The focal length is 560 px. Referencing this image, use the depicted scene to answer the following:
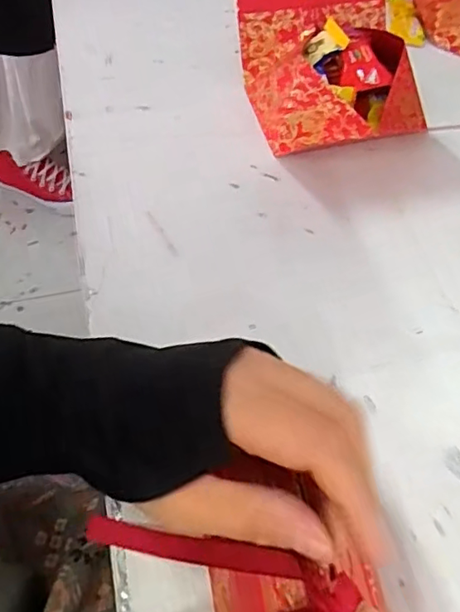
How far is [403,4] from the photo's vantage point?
477 millimetres

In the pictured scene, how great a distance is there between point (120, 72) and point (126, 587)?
34.6 cm

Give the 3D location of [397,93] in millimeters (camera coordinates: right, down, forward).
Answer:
(120, -152, 378)

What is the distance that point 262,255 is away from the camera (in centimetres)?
35.7

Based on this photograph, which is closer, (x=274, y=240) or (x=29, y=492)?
(x=274, y=240)

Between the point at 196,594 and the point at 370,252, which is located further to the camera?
the point at 370,252

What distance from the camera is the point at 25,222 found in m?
1.191

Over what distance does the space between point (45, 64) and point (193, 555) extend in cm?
83.4

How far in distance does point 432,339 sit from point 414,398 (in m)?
0.039

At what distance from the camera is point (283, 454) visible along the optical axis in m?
0.197

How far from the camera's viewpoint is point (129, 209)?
1.201ft

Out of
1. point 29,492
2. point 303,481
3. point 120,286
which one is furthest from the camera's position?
point 29,492

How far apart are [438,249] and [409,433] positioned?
123mm

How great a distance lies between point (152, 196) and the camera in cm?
37.3

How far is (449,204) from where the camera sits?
38.9 centimetres

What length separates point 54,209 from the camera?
1199 millimetres

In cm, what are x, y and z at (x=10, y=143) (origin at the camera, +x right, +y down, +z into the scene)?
(-42.3, -31.3, 102.7)

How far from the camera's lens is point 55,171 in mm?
1175

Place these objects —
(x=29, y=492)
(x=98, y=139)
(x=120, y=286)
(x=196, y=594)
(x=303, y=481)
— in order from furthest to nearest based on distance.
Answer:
(x=29, y=492)
(x=98, y=139)
(x=120, y=286)
(x=196, y=594)
(x=303, y=481)

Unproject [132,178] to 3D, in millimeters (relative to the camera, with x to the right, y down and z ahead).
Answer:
(-69, -90, 378)

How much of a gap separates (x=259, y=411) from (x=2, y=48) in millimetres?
839

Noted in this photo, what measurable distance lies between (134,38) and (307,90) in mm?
173

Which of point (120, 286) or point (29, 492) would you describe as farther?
point (29, 492)
